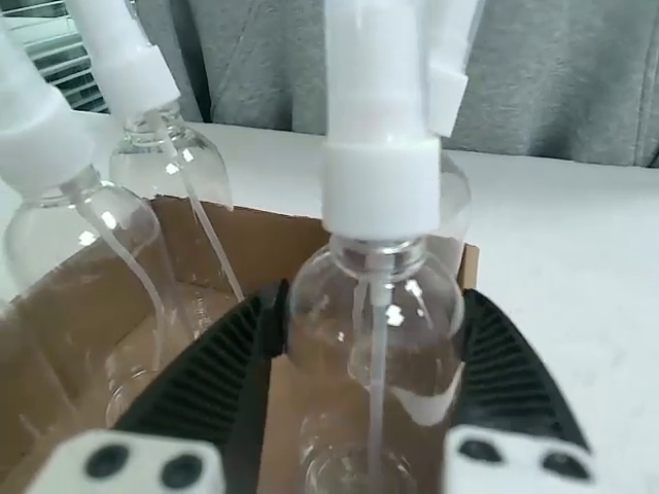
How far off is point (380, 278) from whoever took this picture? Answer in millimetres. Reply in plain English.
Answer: From the viewpoint of this photo, point (380, 278) is 104 mm away.
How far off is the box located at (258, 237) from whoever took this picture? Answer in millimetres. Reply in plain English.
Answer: From the viewpoint of this photo, the box located at (258, 237) is 212 mm away.
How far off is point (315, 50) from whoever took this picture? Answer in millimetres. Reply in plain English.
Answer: From the viewpoint of this photo, point (315, 50) is 362 mm away.
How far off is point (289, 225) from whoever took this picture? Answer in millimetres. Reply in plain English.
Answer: From the viewpoint of this photo, point (289, 225) is 205 mm away.
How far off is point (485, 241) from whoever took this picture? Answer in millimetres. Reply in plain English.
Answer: From the viewpoint of this photo, point (485, 241) is 284 mm away.
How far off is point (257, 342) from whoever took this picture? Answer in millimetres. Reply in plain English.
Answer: From the viewpoint of this photo, point (257, 342) is 113 mm away.
